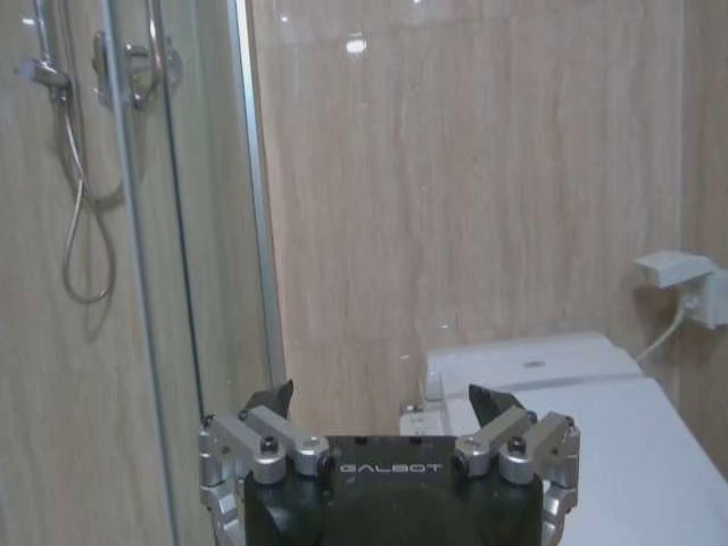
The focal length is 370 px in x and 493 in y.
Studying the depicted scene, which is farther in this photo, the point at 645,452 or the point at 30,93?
the point at 30,93

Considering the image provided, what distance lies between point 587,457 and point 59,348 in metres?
1.286

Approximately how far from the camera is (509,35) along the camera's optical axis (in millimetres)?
916

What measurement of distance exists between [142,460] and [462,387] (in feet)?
3.006

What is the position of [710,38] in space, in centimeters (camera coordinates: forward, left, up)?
(85.4, -79.2, 41.5)

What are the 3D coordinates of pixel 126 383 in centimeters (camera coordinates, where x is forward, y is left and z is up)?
(103.2, 67.5, -22.4)

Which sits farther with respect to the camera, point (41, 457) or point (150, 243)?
point (41, 457)

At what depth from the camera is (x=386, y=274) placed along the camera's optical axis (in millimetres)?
966

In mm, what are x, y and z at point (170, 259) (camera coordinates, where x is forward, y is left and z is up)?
(569, 305, 20)

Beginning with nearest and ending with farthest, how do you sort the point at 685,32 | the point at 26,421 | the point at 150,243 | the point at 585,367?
the point at 150,243
the point at 585,367
the point at 685,32
the point at 26,421

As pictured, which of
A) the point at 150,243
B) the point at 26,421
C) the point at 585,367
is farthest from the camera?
the point at 26,421

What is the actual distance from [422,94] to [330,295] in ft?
1.479

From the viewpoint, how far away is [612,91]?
0.921 m

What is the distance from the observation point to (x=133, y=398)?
103.1 cm

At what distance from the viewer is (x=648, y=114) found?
3.022ft

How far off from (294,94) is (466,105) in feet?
1.447

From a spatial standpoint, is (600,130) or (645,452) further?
(600,130)

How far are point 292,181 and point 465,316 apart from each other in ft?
1.713

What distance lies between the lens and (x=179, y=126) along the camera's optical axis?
61.1cm

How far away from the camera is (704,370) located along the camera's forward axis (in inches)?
36.01

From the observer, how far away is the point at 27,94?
98.7 cm

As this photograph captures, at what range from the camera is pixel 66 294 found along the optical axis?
1.019 metres

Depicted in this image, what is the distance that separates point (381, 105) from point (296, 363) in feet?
1.802
